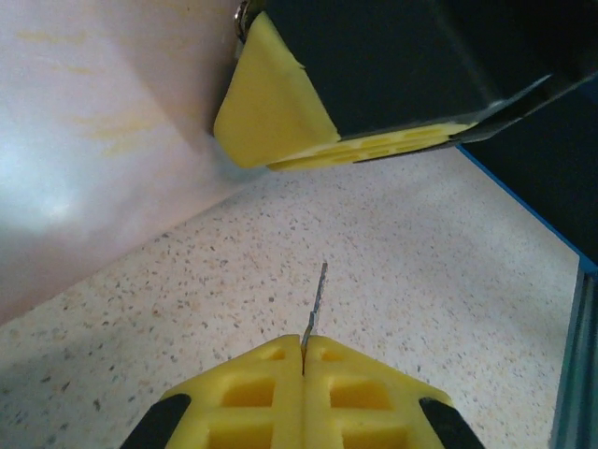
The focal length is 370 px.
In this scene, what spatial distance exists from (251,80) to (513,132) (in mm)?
689

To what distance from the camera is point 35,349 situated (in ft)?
0.482

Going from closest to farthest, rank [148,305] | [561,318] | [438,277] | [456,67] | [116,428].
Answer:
1. [456,67]
2. [116,428]
3. [148,305]
4. [438,277]
5. [561,318]

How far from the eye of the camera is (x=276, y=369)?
73 millimetres

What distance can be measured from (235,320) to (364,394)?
0.455 ft

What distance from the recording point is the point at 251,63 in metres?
0.091

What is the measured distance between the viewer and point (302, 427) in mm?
57

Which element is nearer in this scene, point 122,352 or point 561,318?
point 122,352

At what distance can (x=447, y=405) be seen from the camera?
0.061m

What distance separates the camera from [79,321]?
16.2cm

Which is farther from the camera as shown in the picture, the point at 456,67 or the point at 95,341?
the point at 95,341

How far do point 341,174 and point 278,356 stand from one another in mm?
306

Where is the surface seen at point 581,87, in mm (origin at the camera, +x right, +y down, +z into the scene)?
(447, -215, 569)

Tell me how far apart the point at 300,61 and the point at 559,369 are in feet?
1.230

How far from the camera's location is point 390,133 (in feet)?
0.269

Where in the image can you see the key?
(318, 297)

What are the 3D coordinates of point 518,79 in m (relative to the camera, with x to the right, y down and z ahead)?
(0.046, -0.031, 0.076)

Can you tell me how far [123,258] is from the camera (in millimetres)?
193
